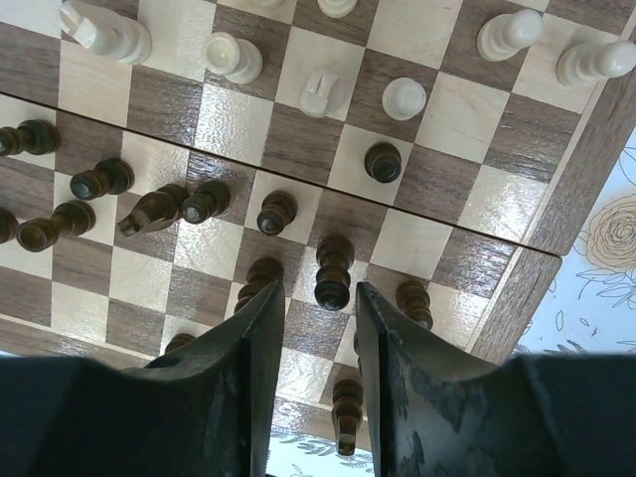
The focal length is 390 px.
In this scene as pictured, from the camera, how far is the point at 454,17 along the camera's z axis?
148 mm

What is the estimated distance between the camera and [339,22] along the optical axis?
151 millimetres

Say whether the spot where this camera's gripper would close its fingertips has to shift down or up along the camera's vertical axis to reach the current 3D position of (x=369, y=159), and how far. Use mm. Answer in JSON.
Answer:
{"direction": "up", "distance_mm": 53}

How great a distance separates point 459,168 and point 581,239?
3.48 inches

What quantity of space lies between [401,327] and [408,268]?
9.0 cm

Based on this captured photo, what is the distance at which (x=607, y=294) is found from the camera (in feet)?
0.688

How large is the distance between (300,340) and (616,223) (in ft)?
0.566

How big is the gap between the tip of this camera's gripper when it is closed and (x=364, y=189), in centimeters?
5.3

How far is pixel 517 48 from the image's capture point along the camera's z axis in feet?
0.426

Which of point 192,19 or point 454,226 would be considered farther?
point 454,226

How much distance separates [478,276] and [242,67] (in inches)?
5.42

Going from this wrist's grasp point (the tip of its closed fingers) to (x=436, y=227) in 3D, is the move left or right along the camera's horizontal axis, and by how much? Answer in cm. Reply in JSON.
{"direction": "right", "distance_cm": 5.4}

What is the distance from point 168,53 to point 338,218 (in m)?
0.099

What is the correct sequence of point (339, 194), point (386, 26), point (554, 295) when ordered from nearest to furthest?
point (386, 26) < point (339, 194) < point (554, 295)

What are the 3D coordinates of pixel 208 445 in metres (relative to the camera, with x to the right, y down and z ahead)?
(-0.018, 0.032, 0.060)

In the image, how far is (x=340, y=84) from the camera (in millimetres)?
133

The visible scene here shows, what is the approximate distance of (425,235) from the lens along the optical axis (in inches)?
7.01

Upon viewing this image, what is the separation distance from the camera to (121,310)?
0.671 feet

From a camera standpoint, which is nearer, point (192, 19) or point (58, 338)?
point (192, 19)

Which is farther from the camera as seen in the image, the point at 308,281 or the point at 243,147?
the point at 308,281

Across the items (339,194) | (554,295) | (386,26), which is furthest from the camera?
(554,295)

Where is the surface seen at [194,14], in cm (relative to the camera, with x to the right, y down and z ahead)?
(-5.1, -9.1, 15.3)

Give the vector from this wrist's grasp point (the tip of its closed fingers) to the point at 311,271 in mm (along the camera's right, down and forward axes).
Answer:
(-3, -5, 39)

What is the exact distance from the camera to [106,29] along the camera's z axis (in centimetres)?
12.9

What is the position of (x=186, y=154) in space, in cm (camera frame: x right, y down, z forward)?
(-6.0, -3.9, 17.2)

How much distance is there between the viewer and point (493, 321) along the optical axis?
19.1cm

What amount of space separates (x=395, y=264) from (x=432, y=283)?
0.068ft
